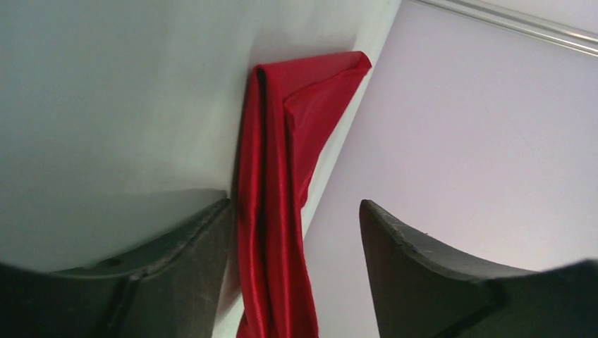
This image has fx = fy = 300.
how far is the red cloth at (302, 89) in front of gripper along the direction its pointing
Round it. Don't use digits.

Six centimetres

